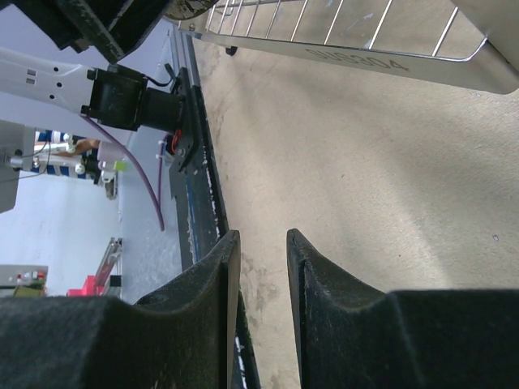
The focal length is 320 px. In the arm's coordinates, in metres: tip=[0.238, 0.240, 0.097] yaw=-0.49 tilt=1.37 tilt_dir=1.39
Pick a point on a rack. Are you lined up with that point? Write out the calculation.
Rack: pixel (458, 44)
Where the gripper would land if it went straight down: (380, 247)
Error right in the picture ≈ 0.068 m
Error up in the picture ≈ 0.100 m
Picture right, in the arm's axes = (cos(yaw), sin(yaw)) = (cos(-0.49), sin(-0.49)) = (0.882, -0.471)
Picture up, in the arm's axes = (-sin(yaw), cos(yaw)) = (0.471, 0.882)
Move = error right * picture right + error up * picture up = 0.068 * (0.882, -0.471) + 0.100 * (0.471, 0.882) = (0.107, 0.056) m
Goal = tip + move = (0.238, 0.240) + (0.107, 0.056) = (0.345, 0.296) m
Length of the move = sqrt(0.107^2 + 0.056^2) = 0.121 m
Lined up (within 0.02 m)? 0.121 >= 0.02, so no
